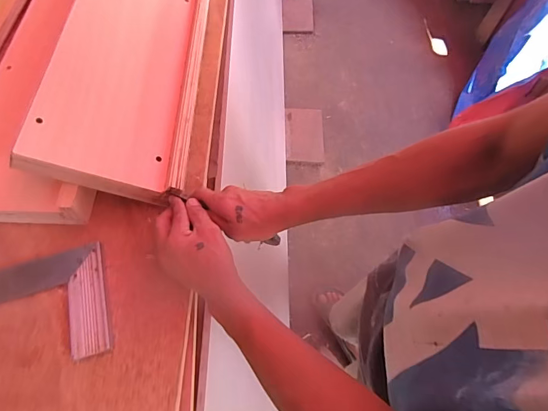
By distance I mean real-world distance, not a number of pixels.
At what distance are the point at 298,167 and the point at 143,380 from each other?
1.231 metres

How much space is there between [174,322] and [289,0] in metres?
2.060

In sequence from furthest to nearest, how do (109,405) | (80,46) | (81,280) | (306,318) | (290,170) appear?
(290,170) > (306,318) > (80,46) > (81,280) > (109,405)

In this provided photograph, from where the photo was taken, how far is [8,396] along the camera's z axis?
0.424m

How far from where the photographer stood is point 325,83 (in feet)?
6.121

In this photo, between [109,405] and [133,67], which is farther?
[133,67]

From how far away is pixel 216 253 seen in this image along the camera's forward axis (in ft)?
1.469

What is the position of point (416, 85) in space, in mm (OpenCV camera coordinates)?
(666, -573, 1862)

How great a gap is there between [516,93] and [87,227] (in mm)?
1599

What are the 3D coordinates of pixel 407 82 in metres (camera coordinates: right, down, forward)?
(0.629, -0.593, 1.878)

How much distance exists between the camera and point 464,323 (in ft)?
0.988

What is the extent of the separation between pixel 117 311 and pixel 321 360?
0.843 feet

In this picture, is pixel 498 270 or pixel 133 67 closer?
pixel 498 270

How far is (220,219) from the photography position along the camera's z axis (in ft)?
1.593

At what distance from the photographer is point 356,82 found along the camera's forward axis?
1.886 meters

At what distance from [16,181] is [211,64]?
1.213 ft

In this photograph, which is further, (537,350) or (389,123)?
(389,123)

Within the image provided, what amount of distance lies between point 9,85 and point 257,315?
550 millimetres

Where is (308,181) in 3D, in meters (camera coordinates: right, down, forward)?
(0.133, -0.101, 1.571)

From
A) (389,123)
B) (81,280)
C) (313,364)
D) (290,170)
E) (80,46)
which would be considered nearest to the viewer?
(313,364)

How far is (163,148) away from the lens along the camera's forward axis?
20.80 inches

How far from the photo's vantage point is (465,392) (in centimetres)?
26.7

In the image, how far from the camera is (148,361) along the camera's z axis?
0.449m
